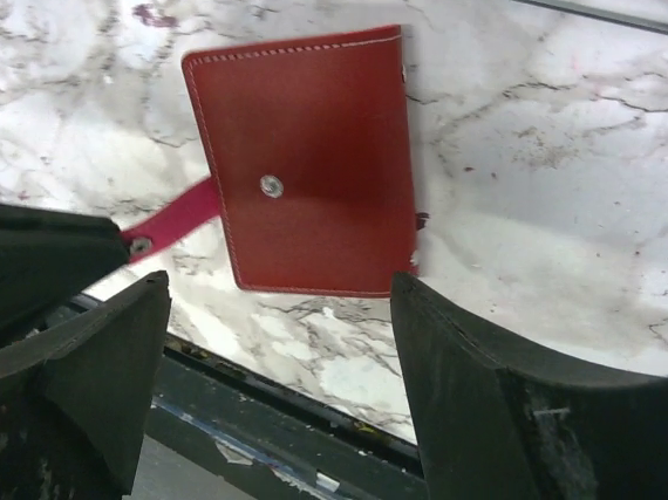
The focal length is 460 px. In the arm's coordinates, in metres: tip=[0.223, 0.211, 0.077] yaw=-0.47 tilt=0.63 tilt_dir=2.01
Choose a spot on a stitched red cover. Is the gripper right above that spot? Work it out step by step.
Stitched red cover: at (307, 112)
Spot straight below the gripper: (334, 226)
Gap right in the picture ≈ -0.010 m
Gap up in the picture ≈ 0.046 m
Picture right, in the arm's axes = (cos(yaw), sin(yaw)) = (cos(-0.47), sin(-0.47)) = (0.892, -0.453)
Picture up, in the arm's axes = (-sin(yaw), cos(yaw)) = (0.453, 0.892)
Move = gap right · picture right + gap up · picture up = -0.010 · (0.892, -0.453) + 0.046 · (0.453, 0.892) = (0.012, 0.046) m
New position = tip + move = (0.223, 0.211) + (0.012, 0.046) = (0.235, 0.257) m
Length of the move = √(0.012² + 0.046²) = 0.048 m
Lined up (within 0.02 m)? 0.048 ≥ 0.02, so no
